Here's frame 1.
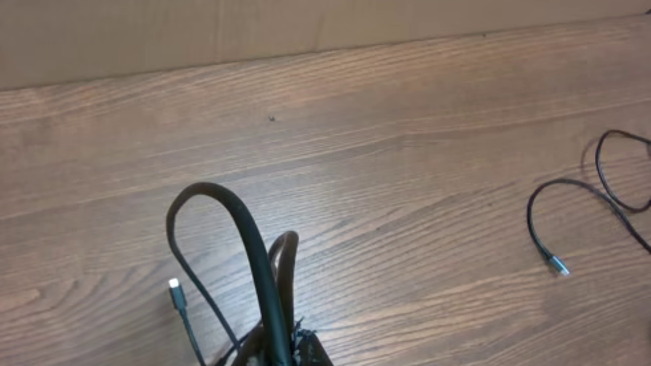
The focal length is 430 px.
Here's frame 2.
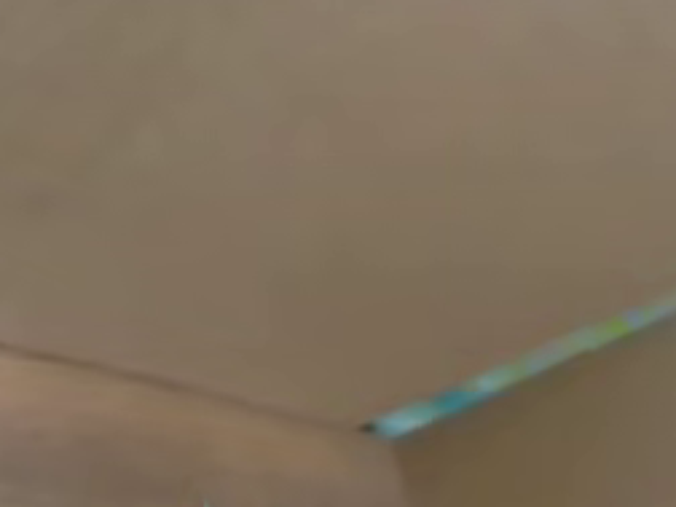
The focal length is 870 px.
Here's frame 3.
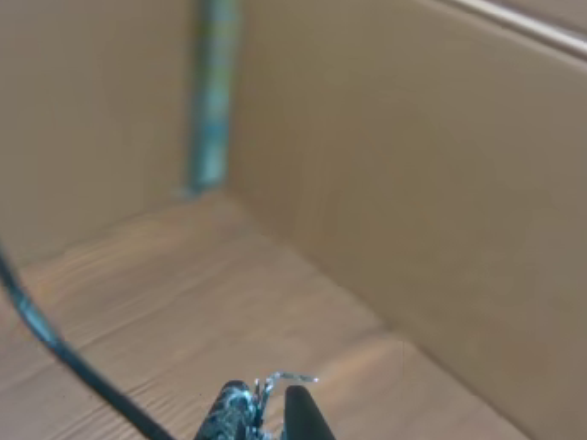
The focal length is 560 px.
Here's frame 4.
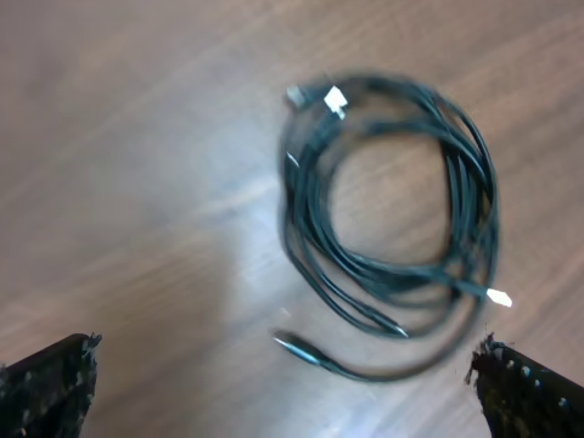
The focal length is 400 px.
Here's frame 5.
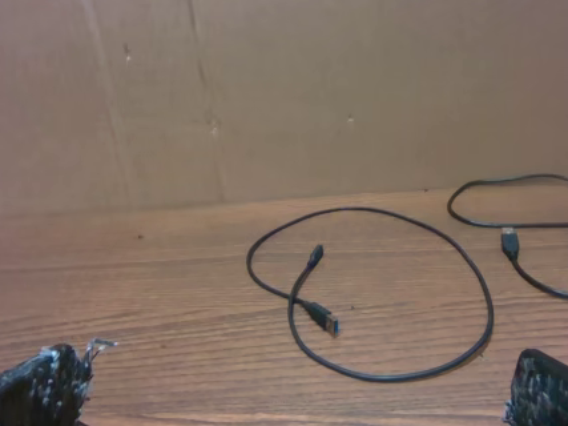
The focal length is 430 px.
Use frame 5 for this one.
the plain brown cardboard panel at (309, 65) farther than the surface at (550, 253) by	12.9 cm
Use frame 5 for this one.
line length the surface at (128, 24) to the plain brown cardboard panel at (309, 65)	24.3 cm
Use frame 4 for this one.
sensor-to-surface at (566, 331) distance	29.3 cm
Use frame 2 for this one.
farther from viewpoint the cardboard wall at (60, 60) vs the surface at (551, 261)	the surface at (551, 261)
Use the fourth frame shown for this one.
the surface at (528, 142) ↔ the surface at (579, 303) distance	12.8 cm
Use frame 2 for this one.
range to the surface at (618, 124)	72.1 cm
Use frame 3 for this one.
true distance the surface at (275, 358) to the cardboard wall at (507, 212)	32.9 cm
